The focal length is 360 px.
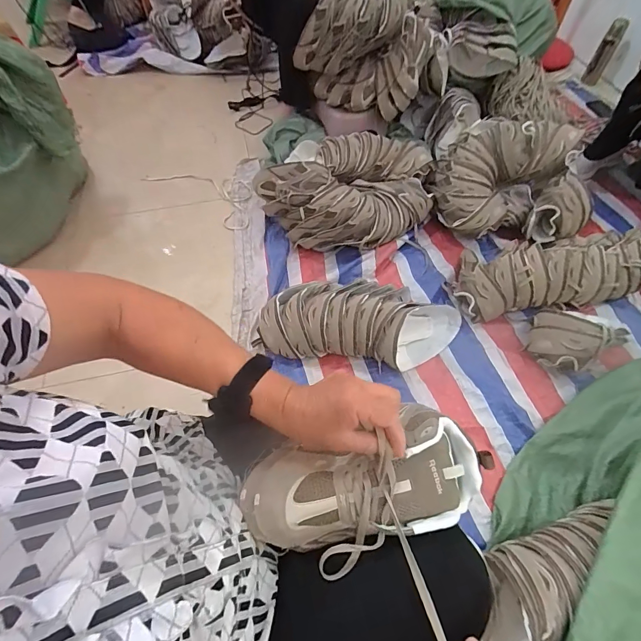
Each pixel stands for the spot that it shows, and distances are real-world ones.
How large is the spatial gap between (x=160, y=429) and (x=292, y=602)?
323mm

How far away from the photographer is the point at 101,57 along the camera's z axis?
1.739 m

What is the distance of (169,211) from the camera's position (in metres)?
1.242

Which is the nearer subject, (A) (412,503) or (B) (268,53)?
(A) (412,503)

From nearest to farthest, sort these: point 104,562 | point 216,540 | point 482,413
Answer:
point 104,562, point 216,540, point 482,413

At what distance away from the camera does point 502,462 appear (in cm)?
75.7

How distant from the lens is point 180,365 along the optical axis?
341 millimetres

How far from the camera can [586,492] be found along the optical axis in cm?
72.1

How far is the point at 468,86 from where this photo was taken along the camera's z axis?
1.319 metres

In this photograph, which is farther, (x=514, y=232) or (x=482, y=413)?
(x=514, y=232)

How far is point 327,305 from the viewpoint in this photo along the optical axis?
0.832 m

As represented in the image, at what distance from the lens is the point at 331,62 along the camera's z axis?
108.1 centimetres

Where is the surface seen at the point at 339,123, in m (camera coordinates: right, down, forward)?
(0.066, -0.671, 1.210)

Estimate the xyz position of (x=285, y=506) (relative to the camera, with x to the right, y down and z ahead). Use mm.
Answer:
(-33, 179, 345)

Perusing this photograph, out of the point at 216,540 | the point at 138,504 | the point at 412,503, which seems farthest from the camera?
the point at 412,503

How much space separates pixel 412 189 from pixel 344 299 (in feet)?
1.541

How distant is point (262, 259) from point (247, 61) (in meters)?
1.336

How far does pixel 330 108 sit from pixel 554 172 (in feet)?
2.402

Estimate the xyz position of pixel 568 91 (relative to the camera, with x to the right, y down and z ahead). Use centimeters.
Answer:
(112.3, -103.8, 158.9)

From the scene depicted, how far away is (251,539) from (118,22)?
2.737 meters

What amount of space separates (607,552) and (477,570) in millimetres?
350

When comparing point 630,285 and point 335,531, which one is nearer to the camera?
point 335,531

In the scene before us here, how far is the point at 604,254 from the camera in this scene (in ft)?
2.927
